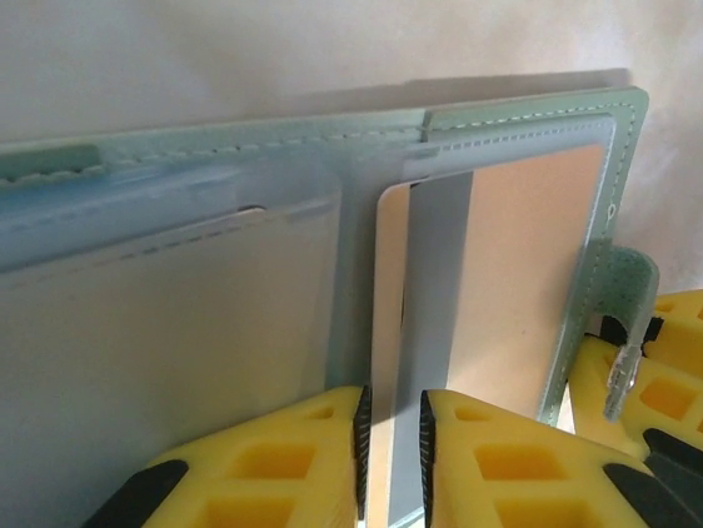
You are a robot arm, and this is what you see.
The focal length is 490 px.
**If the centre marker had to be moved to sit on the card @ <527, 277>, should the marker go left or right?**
right

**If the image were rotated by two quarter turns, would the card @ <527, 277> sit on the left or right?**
left

